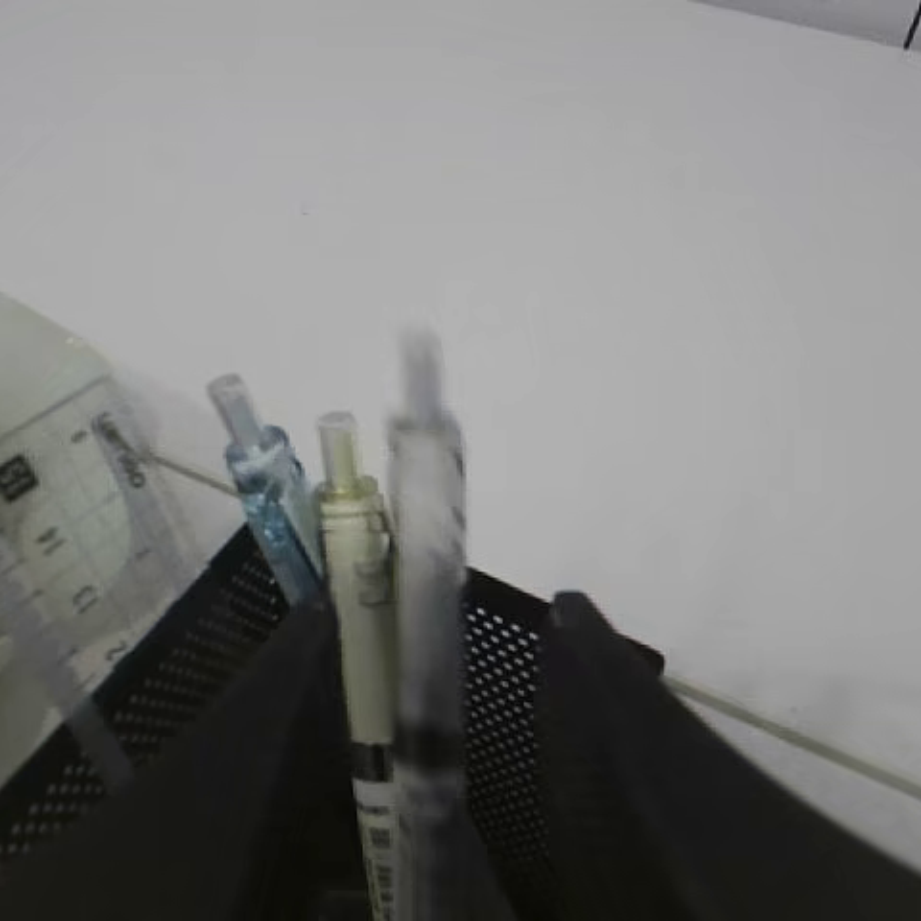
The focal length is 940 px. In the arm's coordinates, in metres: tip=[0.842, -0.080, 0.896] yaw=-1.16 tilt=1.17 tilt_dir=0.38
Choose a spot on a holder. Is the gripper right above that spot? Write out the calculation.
Holder: at (503, 662)
Spot straight below the gripper: (393, 919)
Error right in the image: about 0.014 m
Error up in the image: about 0.015 m
Image right, in the arm's axes = (cos(yaw), sin(yaw)) = (cos(-1.16), sin(-1.16)) = (0.399, -0.917)
Image up, in the arm's axes = (-sin(yaw), cos(yaw)) = (0.917, 0.399)
Move = error right * image right + error up * image up = 0.014 * (0.399, -0.917) + 0.015 * (0.917, 0.399) = (0.019, -0.007) m
Goal = tip + move = (0.842, -0.080) + (0.019, -0.007) = (0.861, -0.087) m
Length of the move = sqrt(0.019^2 + (-0.007)^2) = 0.02025 m
Lined up (within 0.02 m)? 0.02025 >= 0.02, so no
